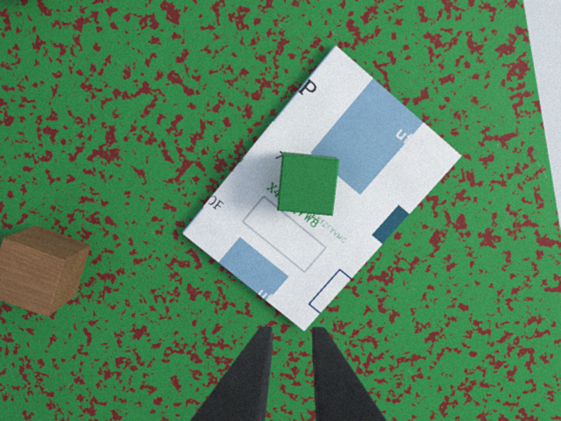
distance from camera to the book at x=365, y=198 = 356 mm
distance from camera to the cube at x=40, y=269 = 335 mm
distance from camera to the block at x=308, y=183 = 318 mm
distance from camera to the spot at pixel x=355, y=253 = 363 mm
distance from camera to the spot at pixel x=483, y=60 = 347 mm
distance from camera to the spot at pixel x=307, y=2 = 343 mm
